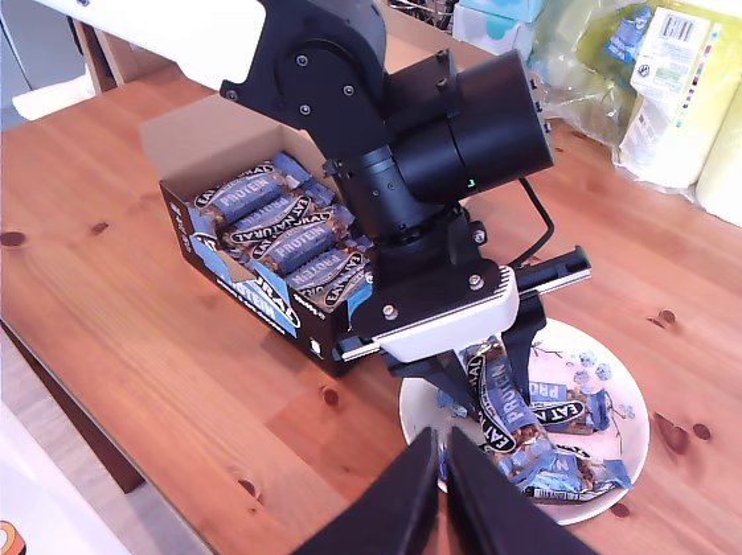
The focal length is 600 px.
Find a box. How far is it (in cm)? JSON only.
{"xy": [497, 33], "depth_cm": 79.1}
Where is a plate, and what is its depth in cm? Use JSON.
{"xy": [583, 364], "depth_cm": 52.0}
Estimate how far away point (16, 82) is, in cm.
191.8
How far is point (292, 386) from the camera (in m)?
0.52
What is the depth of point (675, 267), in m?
0.64
